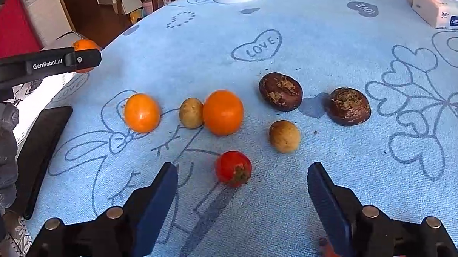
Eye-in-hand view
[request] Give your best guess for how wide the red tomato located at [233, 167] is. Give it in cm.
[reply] 2.6 cm.
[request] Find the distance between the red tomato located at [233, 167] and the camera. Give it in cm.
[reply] 16.0 cm.
